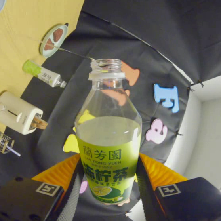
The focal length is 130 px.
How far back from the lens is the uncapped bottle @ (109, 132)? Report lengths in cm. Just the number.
10.0
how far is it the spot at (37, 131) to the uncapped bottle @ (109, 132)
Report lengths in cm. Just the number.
70.4
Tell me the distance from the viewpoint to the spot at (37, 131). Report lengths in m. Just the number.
0.648
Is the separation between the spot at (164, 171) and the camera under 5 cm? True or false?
False.
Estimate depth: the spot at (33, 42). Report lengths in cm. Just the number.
39.4
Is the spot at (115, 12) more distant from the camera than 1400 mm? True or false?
False.
